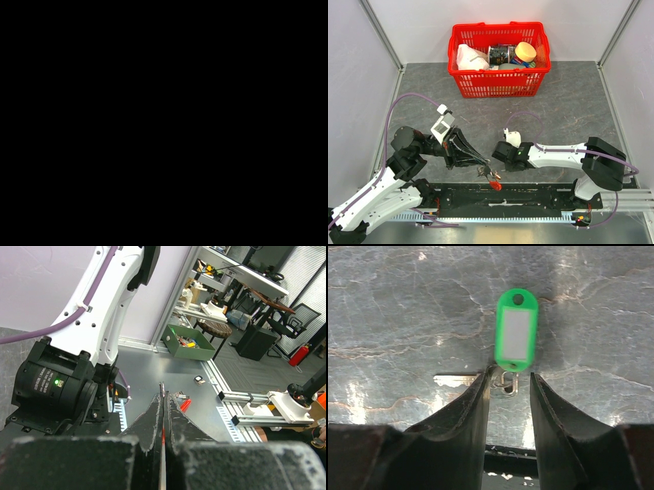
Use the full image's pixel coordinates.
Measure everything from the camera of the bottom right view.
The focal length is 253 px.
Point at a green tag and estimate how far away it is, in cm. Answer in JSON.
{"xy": [517, 330], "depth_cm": 12.2}
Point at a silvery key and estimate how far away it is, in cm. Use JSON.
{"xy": [454, 380], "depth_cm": 16.1}
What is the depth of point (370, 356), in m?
0.155
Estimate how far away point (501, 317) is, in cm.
12.1
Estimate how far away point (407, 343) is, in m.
0.150
